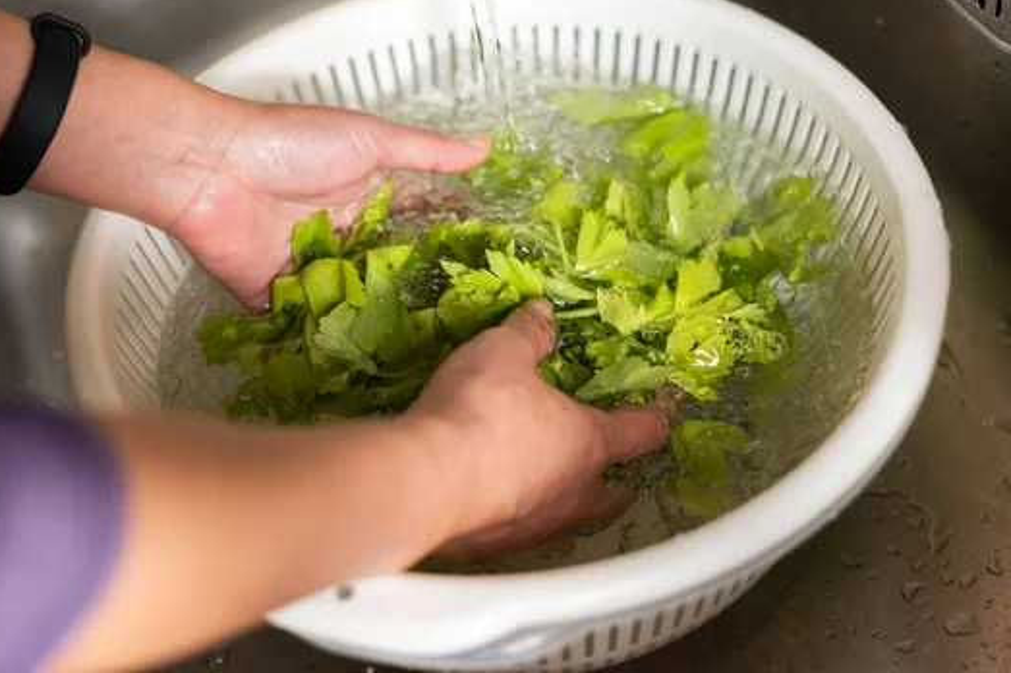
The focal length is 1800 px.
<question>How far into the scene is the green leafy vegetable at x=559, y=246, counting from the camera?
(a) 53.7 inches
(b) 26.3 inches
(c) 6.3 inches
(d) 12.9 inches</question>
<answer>(b) 26.3 inches</answer>
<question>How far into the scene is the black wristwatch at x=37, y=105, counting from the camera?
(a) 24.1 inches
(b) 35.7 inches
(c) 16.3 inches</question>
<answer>(a) 24.1 inches</answer>
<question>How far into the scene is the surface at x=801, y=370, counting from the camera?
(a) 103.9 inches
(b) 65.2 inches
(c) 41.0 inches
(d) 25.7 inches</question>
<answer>(d) 25.7 inches</answer>
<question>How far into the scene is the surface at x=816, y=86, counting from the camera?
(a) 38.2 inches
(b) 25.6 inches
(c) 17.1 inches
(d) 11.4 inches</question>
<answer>(b) 25.6 inches</answer>
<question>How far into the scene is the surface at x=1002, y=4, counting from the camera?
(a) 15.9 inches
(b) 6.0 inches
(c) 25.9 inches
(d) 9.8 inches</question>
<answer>(c) 25.9 inches</answer>
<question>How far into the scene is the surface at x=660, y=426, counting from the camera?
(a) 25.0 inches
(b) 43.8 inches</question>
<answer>(a) 25.0 inches</answer>
